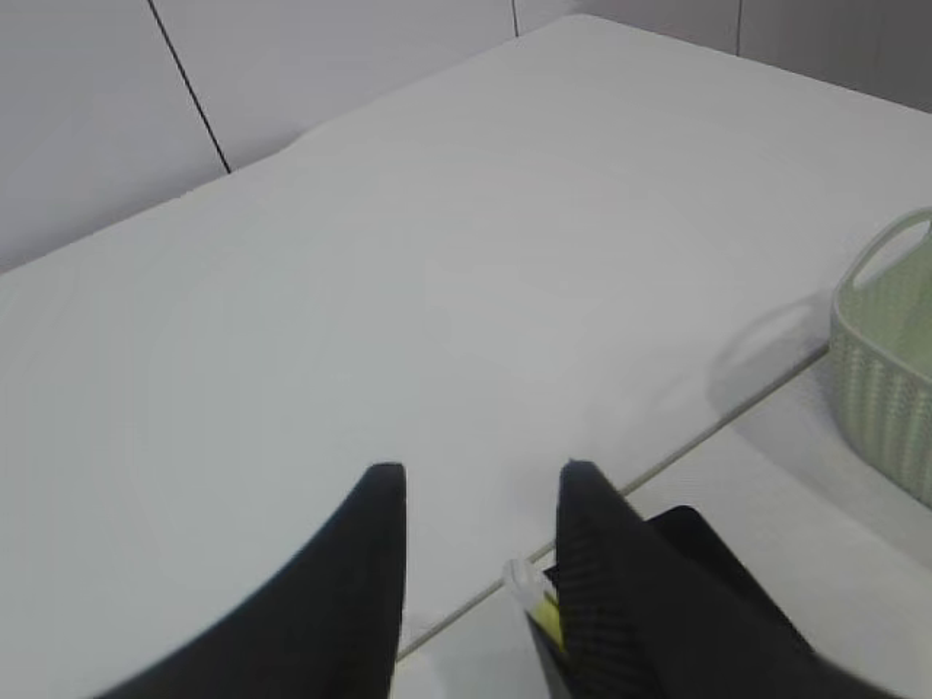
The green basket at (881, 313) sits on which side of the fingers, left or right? Right for the green basket at (881, 313).
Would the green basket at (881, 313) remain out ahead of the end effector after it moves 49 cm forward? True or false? False
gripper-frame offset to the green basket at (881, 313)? Shift 21.9 cm right, 5.8 cm down and 26.7 cm forward.
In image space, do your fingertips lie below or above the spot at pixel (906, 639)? The fingertips appear above the spot at pixel (906, 639) in the image.
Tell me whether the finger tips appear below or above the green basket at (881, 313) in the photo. In the photo, the finger tips are below the green basket at (881, 313).
